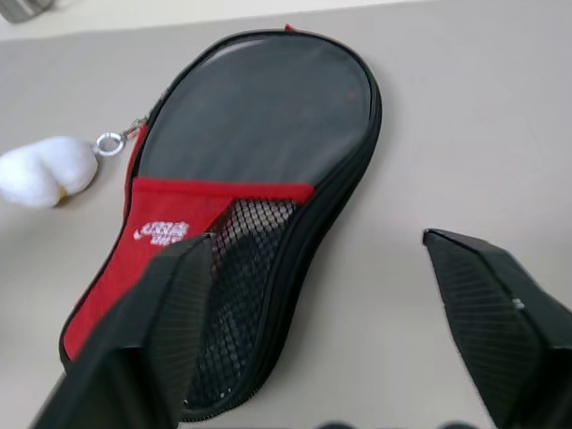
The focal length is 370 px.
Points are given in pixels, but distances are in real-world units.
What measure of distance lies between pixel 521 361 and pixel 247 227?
0.513 ft

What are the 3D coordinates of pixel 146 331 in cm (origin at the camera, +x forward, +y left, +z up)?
(6.0, 2.3, -1.9)

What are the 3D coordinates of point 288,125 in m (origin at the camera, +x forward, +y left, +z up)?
(0.253, -0.002, 0.061)

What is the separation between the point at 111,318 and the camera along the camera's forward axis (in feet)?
0.21

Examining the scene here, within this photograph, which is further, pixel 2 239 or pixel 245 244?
pixel 2 239

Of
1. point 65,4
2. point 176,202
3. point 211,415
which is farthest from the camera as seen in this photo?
point 65,4

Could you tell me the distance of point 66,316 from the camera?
229 mm

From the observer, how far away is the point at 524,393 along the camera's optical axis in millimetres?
64

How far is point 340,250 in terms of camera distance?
0.684 ft

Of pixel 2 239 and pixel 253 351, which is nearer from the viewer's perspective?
pixel 253 351

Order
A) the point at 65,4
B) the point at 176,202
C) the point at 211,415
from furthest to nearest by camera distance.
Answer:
1. the point at 65,4
2. the point at 176,202
3. the point at 211,415

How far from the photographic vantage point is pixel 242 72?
0.969 feet

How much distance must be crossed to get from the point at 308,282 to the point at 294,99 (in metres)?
0.14

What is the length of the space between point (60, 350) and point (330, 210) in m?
0.17

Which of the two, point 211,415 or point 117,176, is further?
point 117,176

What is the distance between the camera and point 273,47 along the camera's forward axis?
11.94 inches

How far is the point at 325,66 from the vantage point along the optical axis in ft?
0.91

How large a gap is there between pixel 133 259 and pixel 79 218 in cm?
9.0

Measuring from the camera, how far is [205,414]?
0.16 m

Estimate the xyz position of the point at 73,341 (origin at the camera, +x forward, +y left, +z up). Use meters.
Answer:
(0.192, 0.112, -0.067)

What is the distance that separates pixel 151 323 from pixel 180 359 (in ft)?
0.05

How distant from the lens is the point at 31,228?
0.28m

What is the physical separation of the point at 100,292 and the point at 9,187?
11.1 centimetres
